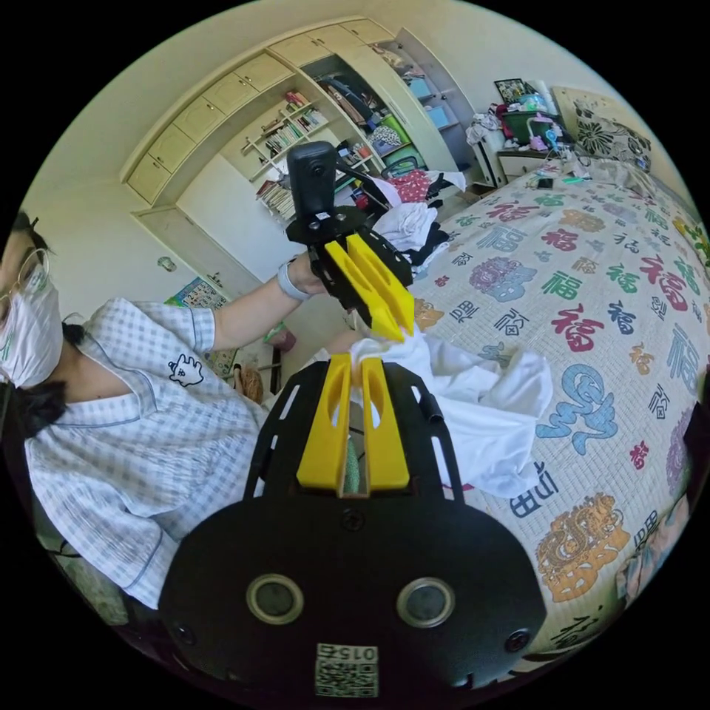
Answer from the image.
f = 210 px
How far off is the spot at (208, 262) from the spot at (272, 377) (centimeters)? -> 148.1 centimeters
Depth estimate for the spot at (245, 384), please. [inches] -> 37.0 inches
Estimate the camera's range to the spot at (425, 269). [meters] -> 0.652 meters
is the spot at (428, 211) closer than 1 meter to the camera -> yes
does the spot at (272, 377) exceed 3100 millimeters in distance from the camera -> no
